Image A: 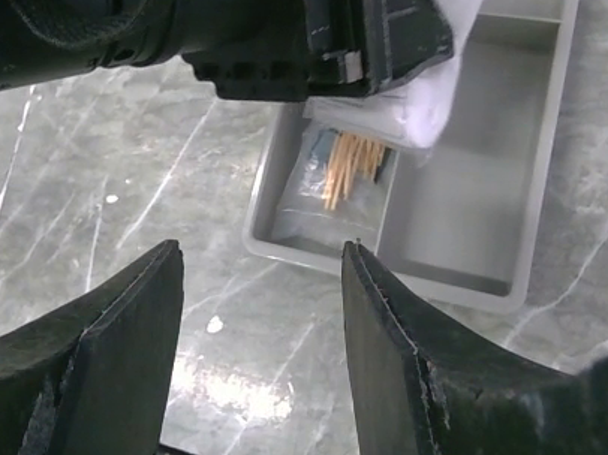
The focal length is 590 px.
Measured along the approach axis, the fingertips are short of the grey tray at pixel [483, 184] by 4.8 inches.
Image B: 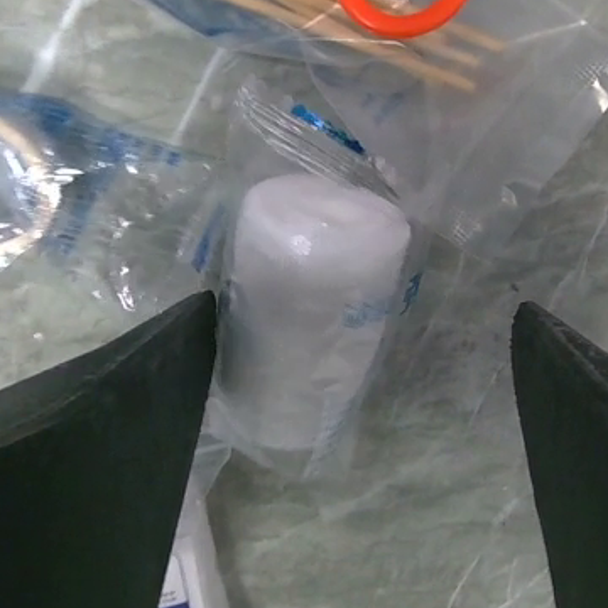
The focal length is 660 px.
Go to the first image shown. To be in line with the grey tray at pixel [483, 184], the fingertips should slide 4.5 inches right.
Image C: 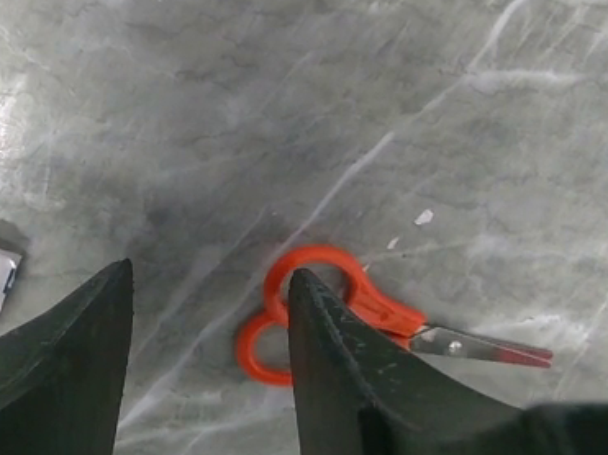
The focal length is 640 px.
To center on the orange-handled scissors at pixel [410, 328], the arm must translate right.
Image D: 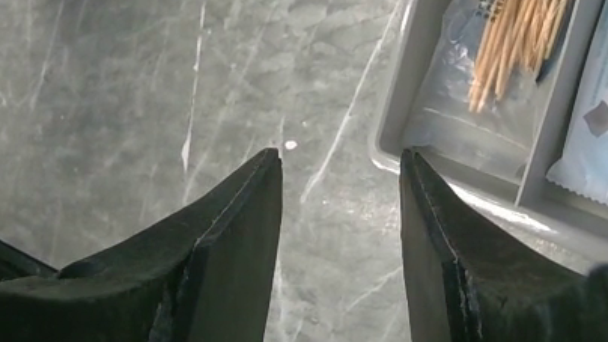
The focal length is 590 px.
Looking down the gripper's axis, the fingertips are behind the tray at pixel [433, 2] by 4.5 inches.
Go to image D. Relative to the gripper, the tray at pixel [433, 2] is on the right.
